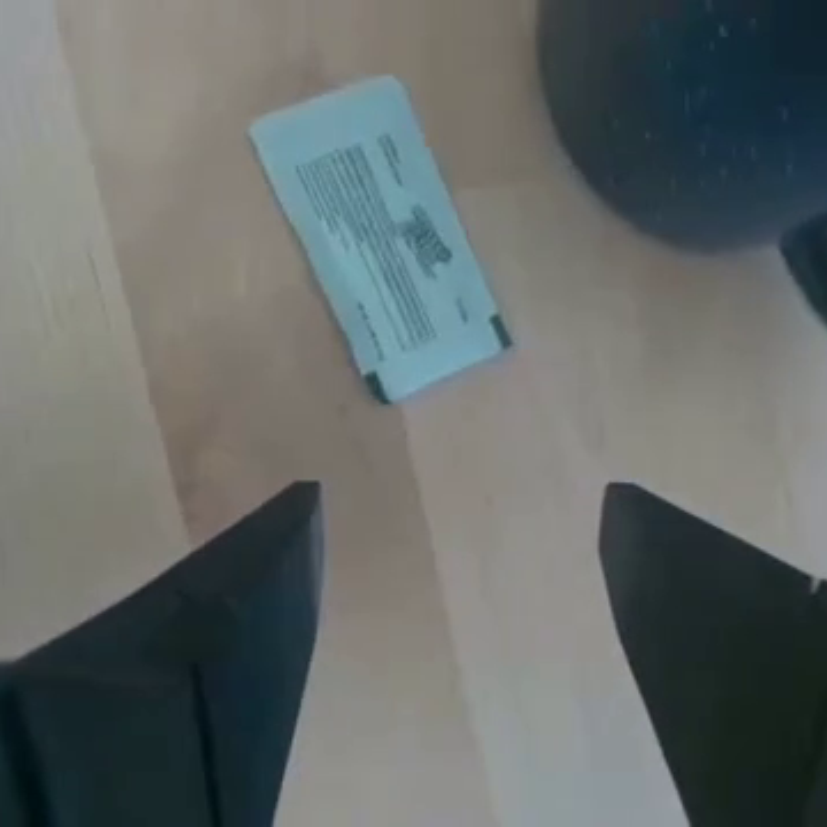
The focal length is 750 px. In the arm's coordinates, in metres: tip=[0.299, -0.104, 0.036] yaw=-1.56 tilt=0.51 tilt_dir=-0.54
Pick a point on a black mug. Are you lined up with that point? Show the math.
Black mug: pixel (756, 116)
Going straight down, the gripper lands at: (374, 516)
Offset right in the picture ≈ 0.053 m
Offset up in the picture ≈ 0.070 m
Picture right, in the arm's axes = (cos(yaw), sin(yaw)) = (cos(-1.56), sin(-1.56)) = (0.011, -1.000)
Picture up, in the arm's axes = (-sin(yaw), cos(yaw)) = (1.000, 0.011)
Move = offset right · picture right + offset up · picture up = 0.053 · (0.011, -1.000) + 0.070 · (1.000, 0.011) = (0.071, -0.052) m
Target = tip + move = (0.299, -0.104) + (0.071, -0.052) = (0.370, -0.156) m
Distance to move = √(0.071² + (-0.052)²) = 0.088 m
Lined up (within 0.02 m)? 0.088 ≥ 0.02, so no
